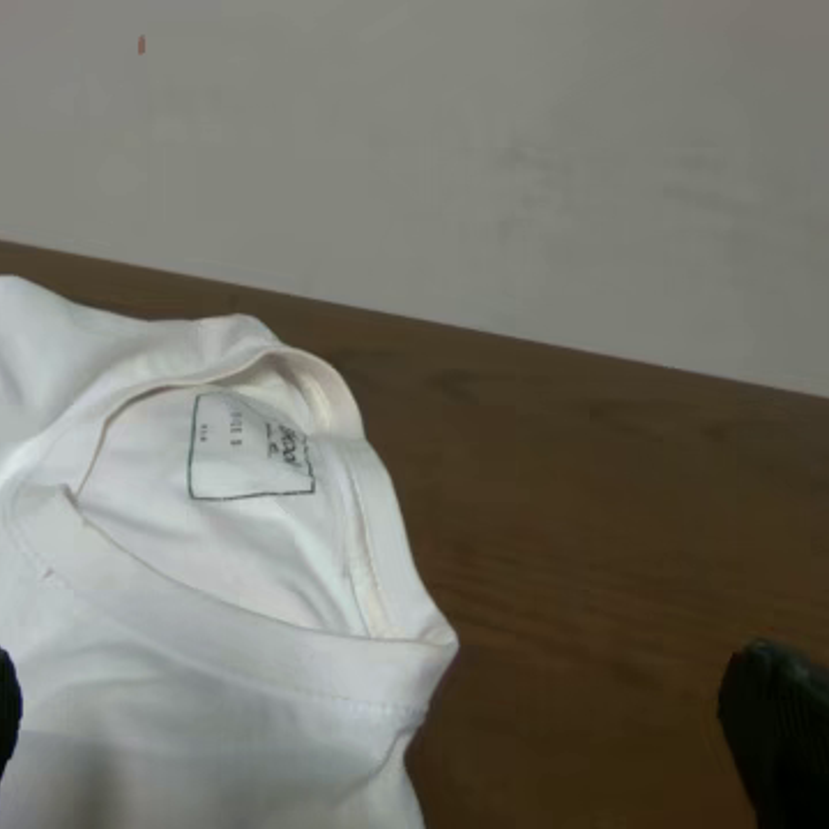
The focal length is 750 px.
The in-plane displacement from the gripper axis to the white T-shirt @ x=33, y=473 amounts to 11 cm left and 5 cm down.
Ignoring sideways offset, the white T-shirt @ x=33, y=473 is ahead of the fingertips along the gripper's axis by 13 cm.
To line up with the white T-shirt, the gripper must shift left.
